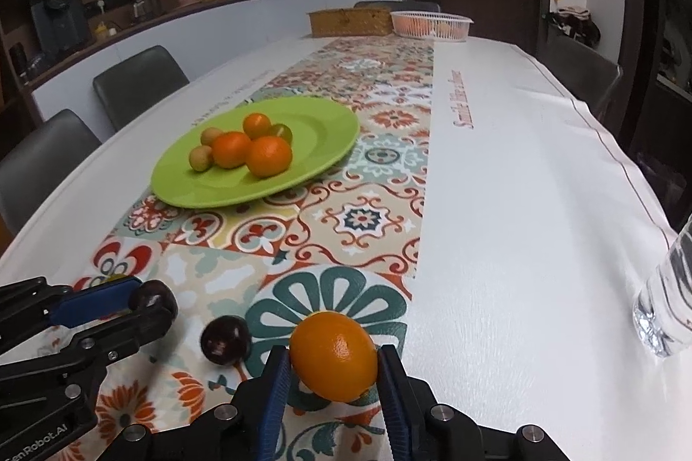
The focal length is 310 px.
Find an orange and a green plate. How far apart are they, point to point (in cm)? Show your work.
Orange: at (332, 353), depth ≈ 10.9 cm
Green plate: at (323, 126), depth ≈ 30.2 cm
Difference across the image ≈ 17.8 cm
Depth difference = 30.2 − 10.9 = 19.3 cm
Distance = √(difference across the image² + depth difference²) = √(17.8² + 19.3²) = 26.3 cm
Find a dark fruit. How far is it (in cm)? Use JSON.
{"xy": [225, 339], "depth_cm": 14.8}
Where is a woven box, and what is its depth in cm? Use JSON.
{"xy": [369, 21], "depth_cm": 73.7}
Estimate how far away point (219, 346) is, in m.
0.147
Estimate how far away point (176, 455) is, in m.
0.061
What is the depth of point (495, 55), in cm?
58.3
